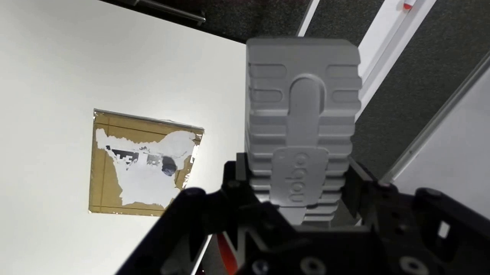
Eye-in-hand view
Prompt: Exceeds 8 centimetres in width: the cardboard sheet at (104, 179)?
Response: yes

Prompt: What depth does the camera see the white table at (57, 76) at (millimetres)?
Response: 447 millimetres

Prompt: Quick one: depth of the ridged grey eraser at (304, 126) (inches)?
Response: 5.4 inches

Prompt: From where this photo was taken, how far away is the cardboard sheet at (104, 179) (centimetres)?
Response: 58.6 centimetres

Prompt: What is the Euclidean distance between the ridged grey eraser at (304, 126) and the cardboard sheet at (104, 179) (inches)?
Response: 22.1 inches

